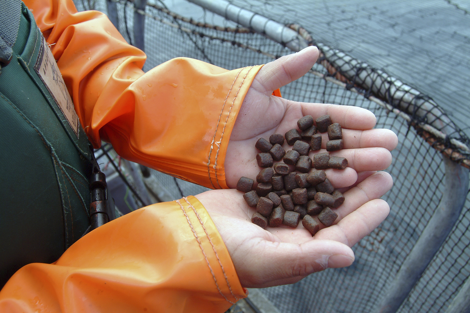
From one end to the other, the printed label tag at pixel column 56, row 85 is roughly four inches.
